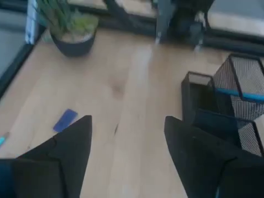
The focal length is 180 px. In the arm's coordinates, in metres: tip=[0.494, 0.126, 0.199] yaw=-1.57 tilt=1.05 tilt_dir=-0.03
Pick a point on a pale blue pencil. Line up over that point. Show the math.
Pale blue pencil: pixel (251, 96)
Where the gripper would land: (107, 196)
Error right in the image: about 0.223 m
Error up in the image: about 0.129 m
Image right, in the arm's axes = (cos(yaw), sin(yaw)) = (cos(-1.57), sin(-1.57)) = (0.001, -1.000)
Image up, in the arm's axes = (-sin(yaw), cos(yaw)) = (1.000, 0.001)
Move = error right * image right + error up * image up = 0.223 * (0.001, -1.000) + 0.129 * (1.000, 0.001) = (0.129, -0.223) m
Target = tip + move = (0.494, 0.126) + (0.129, -0.223) = (0.623, -0.097) m
Length of the move = sqrt(0.129^2 + (-0.223)^2) = 0.258 m
Already lined up (within 0.02 m)? 0.258 >= 0.02, so no
